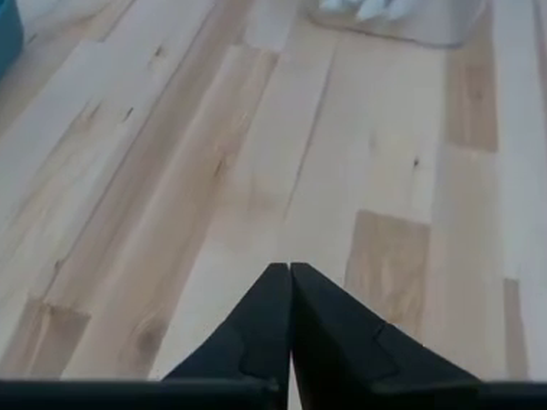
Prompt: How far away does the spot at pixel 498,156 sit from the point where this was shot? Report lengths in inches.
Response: about 13.3 in

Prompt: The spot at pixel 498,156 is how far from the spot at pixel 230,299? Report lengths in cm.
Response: about 21.7 cm

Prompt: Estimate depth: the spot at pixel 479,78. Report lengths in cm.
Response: about 38.9 cm

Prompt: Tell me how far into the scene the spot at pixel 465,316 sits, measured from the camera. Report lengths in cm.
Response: about 26.8 cm

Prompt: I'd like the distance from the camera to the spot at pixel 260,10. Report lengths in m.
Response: about 0.441 m

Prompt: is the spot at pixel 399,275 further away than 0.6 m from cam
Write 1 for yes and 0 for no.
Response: 0

